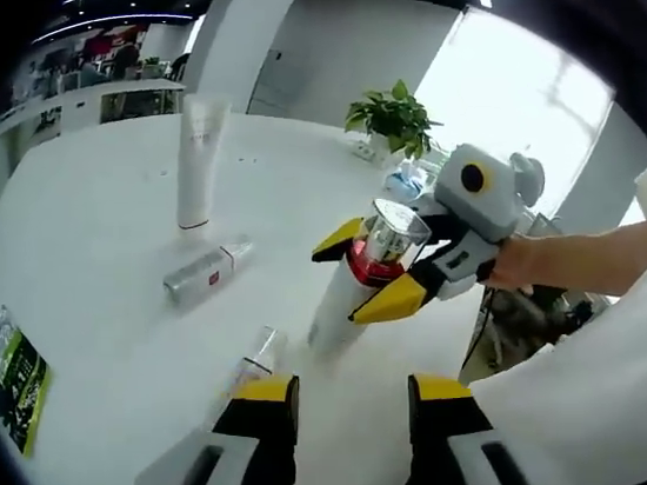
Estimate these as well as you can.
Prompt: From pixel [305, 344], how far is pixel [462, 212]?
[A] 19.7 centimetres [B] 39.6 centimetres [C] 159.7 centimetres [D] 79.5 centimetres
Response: [A] 19.7 centimetres

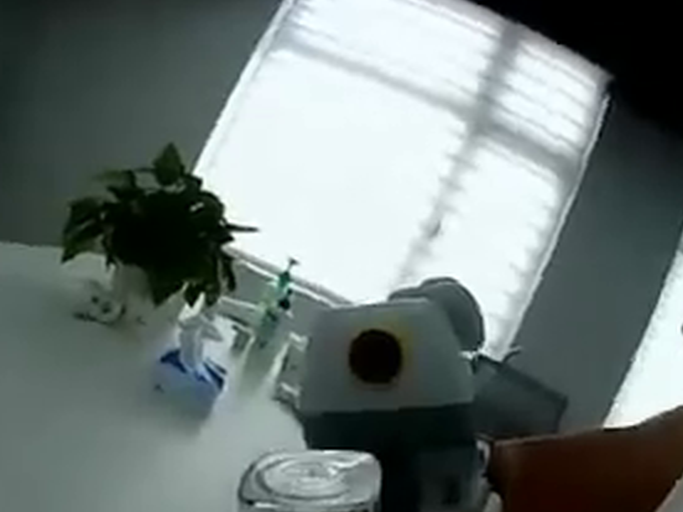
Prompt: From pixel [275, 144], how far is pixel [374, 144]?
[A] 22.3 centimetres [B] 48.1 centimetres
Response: [B] 48.1 centimetres

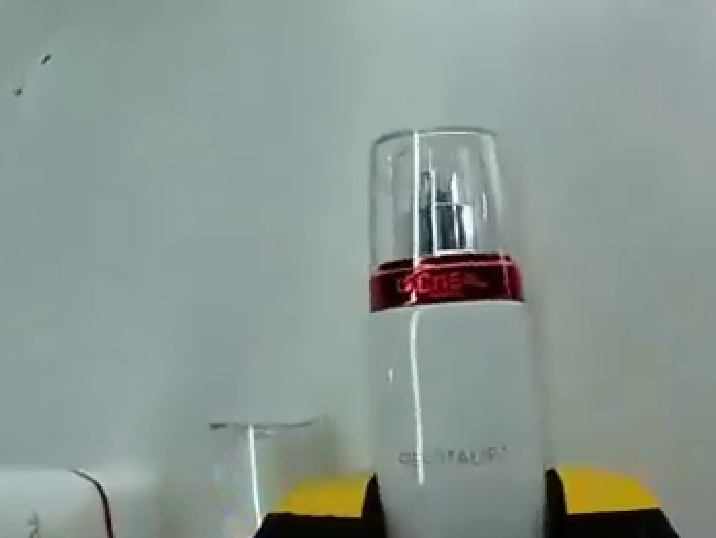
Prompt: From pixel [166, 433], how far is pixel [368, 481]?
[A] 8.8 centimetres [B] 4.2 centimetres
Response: [A] 8.8 centimetres

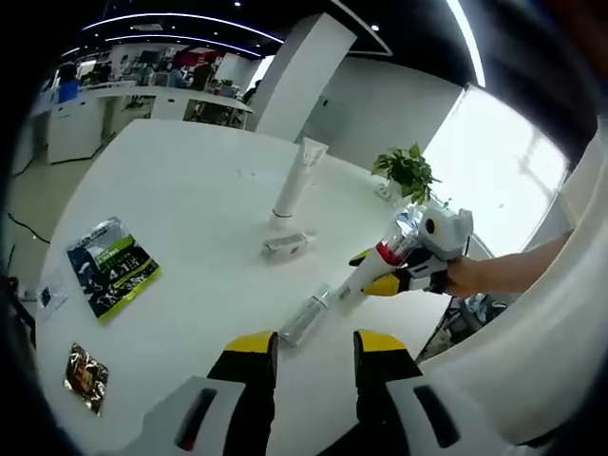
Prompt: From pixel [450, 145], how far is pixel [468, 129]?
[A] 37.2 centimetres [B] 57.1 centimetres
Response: [A] 37.2 centimetres

